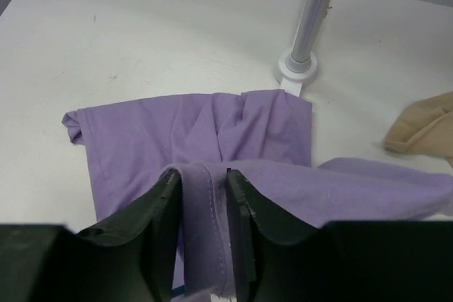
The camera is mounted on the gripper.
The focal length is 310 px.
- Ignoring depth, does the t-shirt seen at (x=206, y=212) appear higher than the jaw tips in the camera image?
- no
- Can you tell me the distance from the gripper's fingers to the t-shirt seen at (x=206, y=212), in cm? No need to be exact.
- 2 centimeters
